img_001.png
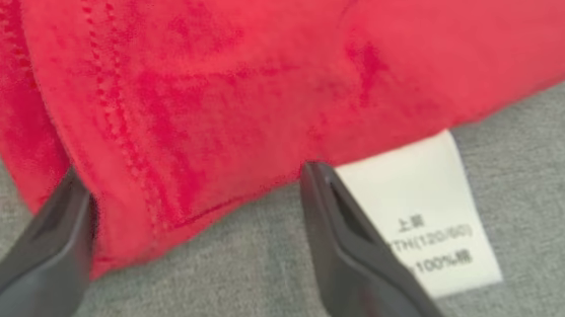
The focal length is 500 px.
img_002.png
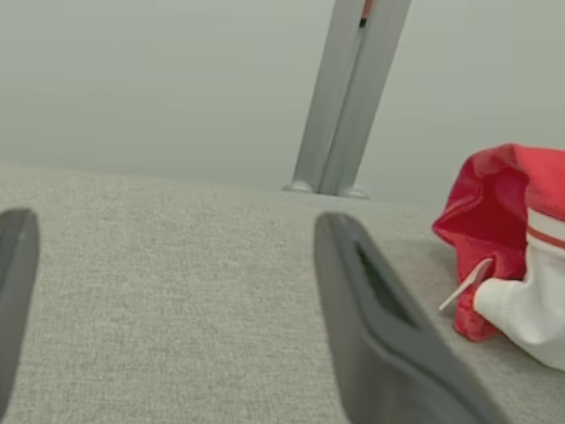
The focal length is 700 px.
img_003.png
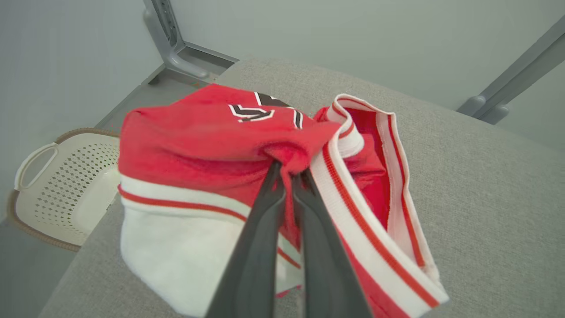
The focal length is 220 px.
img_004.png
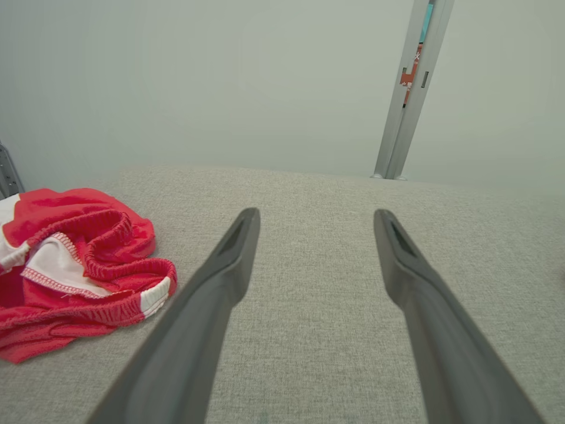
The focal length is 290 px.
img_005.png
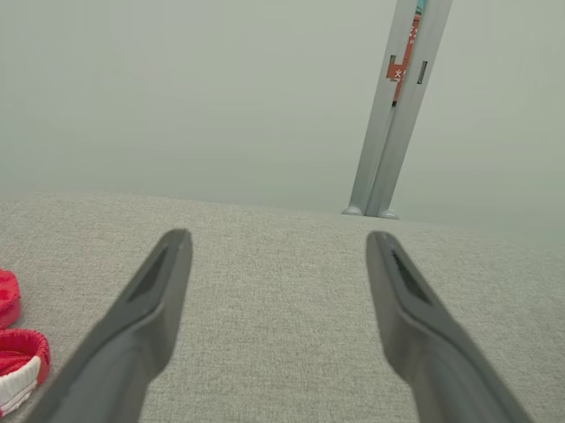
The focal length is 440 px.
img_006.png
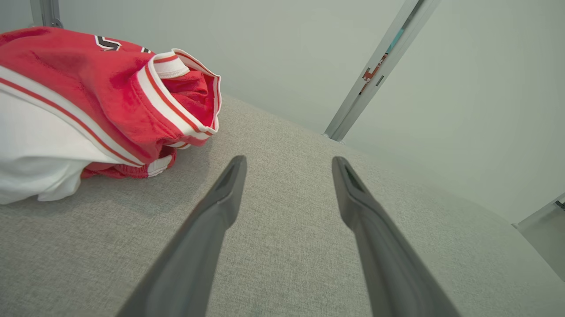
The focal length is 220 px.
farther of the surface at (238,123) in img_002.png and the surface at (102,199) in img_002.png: The surface at (238,123) in img_002.png
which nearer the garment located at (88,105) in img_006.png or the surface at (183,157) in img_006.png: The garment located at (88,105) in img_006.png
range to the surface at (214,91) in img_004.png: 64.7 centimeters
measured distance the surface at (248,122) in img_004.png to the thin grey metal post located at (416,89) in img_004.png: 39.0 centimeters
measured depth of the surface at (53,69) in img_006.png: 15.0 centimeters
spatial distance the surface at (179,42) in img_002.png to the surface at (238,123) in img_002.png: 11.2 centimeters
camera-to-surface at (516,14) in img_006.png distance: 52.7 centimeters
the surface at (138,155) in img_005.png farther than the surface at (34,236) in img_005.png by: 37.1 centimeters
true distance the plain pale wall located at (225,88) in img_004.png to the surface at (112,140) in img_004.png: 31.7 centimeters
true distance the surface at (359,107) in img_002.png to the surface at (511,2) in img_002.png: 18.3 centimeters
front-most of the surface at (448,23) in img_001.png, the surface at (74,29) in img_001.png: The surface at (74,29) in img_001.png
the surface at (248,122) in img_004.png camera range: 67.9 centimeters
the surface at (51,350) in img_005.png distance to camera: 24.2 centimeters
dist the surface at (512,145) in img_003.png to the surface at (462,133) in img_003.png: 7.8 centimeters
